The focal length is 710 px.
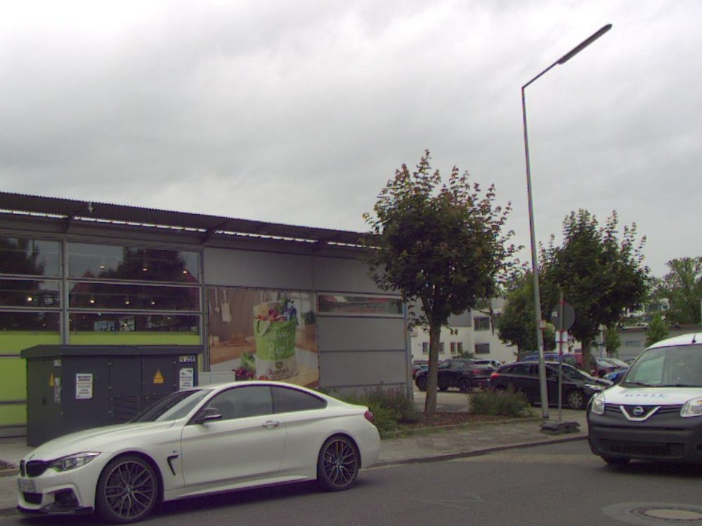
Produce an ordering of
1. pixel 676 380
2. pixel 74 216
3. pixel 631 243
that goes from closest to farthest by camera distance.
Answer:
pixel 676 380
pixel 74 216
pixel 631 243

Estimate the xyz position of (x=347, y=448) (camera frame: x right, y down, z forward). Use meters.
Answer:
(-0.04, 2.22, 8.81)

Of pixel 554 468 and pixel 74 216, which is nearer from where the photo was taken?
pixel 554 468

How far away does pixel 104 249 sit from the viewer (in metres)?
17.4

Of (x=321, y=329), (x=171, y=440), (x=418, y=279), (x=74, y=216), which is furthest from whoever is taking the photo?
(x=321, y=329)

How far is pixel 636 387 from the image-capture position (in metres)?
10.1

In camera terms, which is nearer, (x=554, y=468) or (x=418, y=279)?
(x=554, y=468)

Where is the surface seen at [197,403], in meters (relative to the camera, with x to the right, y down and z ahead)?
(-1.72, 1.51, 7.70)

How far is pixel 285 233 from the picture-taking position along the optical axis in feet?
66.0

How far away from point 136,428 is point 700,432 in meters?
6.81

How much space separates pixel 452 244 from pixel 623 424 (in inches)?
365

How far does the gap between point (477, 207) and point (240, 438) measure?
39.1 ft

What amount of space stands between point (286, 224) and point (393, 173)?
3.08m

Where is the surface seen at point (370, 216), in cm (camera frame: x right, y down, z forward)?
(45, -113, 1859)

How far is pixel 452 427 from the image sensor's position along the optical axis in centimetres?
1569

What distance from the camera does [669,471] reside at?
908 cm

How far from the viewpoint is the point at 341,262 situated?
2165 centimetres

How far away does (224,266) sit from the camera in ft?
61.7

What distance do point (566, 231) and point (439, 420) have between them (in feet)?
42.6

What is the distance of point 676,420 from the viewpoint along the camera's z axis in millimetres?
9486

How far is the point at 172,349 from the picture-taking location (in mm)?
13296

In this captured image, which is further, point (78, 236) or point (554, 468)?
point (78, 236)

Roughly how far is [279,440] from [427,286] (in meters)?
10.8
